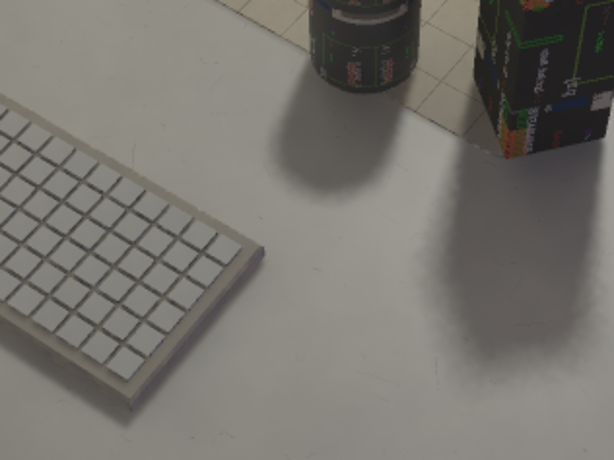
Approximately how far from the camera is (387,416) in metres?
0.930

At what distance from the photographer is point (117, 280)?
96.6cm

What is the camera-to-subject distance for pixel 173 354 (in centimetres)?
94.4

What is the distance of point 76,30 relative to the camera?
1099 mm

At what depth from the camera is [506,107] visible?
39.14 inches

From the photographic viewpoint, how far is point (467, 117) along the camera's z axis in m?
1.046

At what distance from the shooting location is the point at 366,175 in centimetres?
102.5
